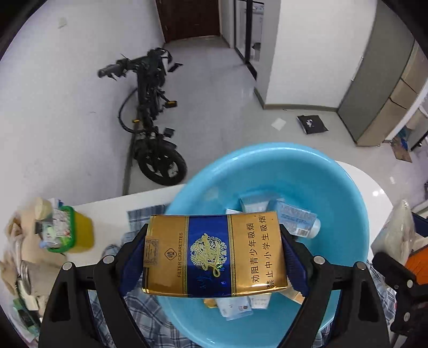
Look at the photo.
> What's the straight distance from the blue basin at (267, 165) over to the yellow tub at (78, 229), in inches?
15.3 inches
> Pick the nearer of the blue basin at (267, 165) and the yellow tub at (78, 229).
The blue basin
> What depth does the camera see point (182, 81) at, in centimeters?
173.2 centimeters
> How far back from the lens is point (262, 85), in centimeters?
131.1 centimeters
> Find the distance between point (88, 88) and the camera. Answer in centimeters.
67.2 centimeters
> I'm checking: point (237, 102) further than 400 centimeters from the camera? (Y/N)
N
